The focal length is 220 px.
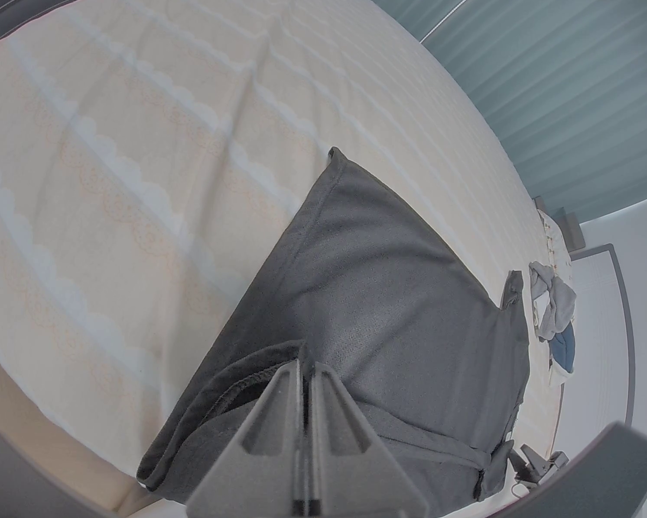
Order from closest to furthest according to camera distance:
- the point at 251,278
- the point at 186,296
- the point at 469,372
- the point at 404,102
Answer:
the point at 186,296, the point at 251,278, the point at 469,372, the point at 404,102

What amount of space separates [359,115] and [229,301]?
26.0 cm

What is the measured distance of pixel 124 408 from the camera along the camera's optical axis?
0.267 feet

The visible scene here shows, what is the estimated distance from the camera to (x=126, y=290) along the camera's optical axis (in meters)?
0.097

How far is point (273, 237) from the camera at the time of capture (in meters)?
0.154

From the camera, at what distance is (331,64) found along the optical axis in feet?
0.841

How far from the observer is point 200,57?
0.152 metres

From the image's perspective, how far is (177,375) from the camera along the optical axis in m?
0.102

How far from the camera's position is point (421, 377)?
0.194m

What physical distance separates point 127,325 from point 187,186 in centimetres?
9.3

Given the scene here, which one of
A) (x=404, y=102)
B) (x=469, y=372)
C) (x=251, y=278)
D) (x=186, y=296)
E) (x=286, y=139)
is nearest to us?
(x=186, y=296)

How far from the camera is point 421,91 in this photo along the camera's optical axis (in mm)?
420

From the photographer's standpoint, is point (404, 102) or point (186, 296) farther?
point (404, 102)

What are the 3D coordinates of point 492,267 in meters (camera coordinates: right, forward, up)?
(0.306, 0.358, -0.016)

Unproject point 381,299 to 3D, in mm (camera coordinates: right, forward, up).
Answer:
(49, 187, -34)

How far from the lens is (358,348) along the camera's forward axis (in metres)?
0.164

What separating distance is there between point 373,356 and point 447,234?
0.207 m

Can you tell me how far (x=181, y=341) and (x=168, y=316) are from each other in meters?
0.016

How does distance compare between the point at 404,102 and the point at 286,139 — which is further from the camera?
the point at 404,102

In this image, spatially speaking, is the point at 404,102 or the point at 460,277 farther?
the point at 404,102

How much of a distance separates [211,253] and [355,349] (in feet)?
0.399

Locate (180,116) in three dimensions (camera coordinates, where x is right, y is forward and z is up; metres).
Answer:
(-0.107, 0.132, 0.109)

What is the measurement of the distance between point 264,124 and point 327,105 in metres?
0.095
